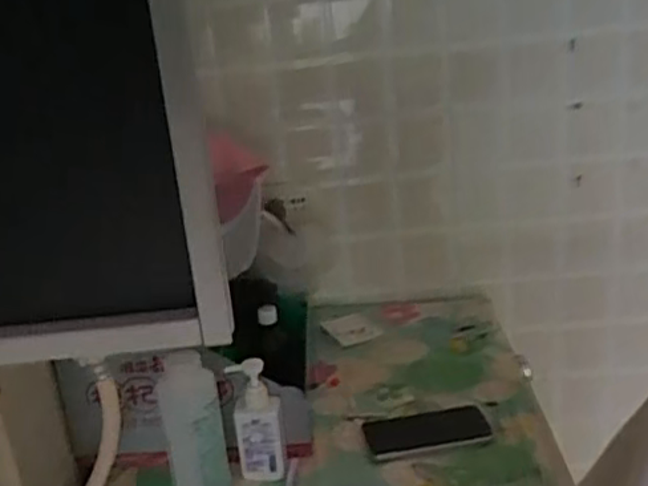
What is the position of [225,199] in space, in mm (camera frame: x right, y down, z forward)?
(-138, -60, 1076)

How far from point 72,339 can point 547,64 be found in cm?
101.0

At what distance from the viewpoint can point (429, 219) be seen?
1279 millimetres

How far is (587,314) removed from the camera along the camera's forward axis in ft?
4.47

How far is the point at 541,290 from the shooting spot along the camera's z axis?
1.36m

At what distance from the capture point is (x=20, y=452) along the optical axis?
93.9 centimetres

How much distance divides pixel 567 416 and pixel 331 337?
18.23 inches

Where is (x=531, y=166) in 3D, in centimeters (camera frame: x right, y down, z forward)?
(33.7, -12.4, 127.3)

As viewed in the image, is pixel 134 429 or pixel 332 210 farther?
pixel 332 210

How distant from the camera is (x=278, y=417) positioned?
36.72 inches

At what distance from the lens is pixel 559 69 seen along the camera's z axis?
120.4cm

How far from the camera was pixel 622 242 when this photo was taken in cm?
132.5

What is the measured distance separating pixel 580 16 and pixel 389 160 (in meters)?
0.39

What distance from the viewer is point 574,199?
1.30m

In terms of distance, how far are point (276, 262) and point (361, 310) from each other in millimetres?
244

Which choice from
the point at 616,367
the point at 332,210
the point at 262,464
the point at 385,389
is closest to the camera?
the point at 262,464

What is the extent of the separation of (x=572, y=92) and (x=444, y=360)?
452 mm

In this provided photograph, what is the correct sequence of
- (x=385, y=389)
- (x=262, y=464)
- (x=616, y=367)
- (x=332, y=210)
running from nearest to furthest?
(x=262, y=464)
(x=385, y=389)
(x=332, y=210)
(x=616, y=367)

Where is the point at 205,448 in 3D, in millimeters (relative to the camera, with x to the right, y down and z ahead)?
(-126, 218, 817)

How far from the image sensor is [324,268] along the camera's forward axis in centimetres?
121.8

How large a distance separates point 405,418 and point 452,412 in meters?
0.06

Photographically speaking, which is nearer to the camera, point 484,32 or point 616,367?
point 484,32

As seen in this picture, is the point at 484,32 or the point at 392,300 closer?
the point at 484,32
